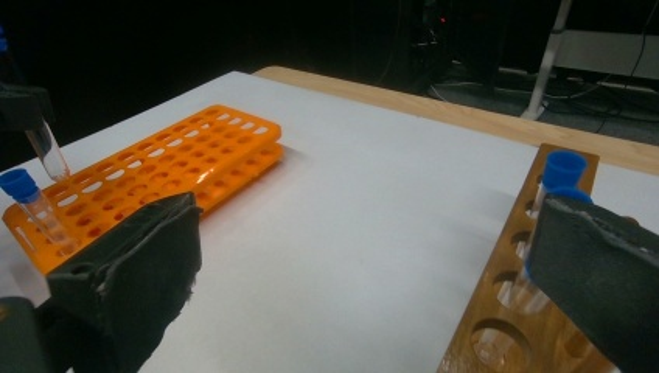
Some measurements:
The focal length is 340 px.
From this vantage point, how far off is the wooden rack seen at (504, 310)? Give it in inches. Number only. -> 5.8
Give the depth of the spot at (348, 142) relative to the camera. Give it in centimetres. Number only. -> 42.5
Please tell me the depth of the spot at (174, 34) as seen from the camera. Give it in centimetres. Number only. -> 116.2
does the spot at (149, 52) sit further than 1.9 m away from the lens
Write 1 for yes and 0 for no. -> 0
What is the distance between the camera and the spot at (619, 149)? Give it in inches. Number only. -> 15.5
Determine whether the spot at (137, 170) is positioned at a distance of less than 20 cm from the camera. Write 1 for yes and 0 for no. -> 0
